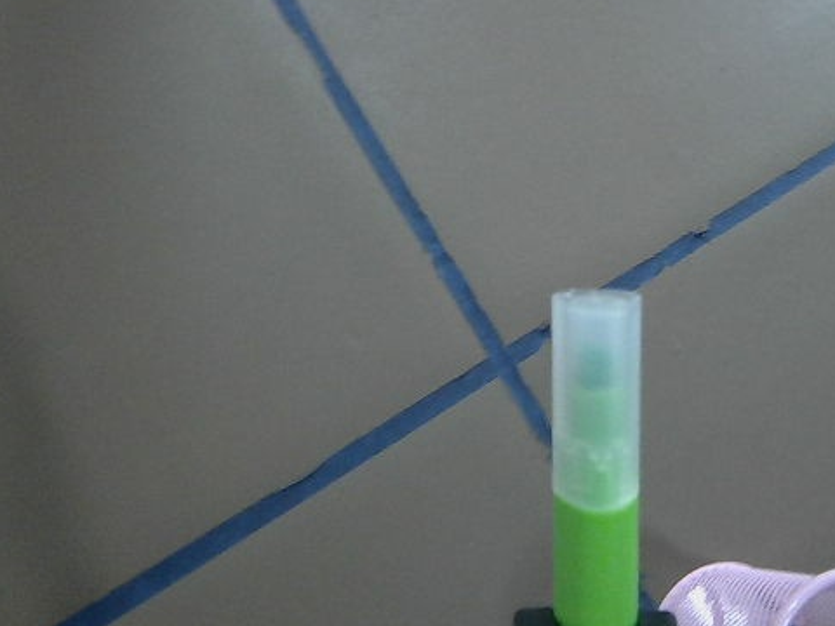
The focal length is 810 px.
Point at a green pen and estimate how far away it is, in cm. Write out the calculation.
Pixel: (595, 322)
Edges: (554, 465), (637, 465)
Size in the image = 637 − 554 = 83 px
Real size ≈ 1.5 cm
Depth = focal length × real size / size in the image = 810 × 1.5 / 83 = 14.6 cm
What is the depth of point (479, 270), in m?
0.389
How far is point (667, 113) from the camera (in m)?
0.450
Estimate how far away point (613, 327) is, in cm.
13.9
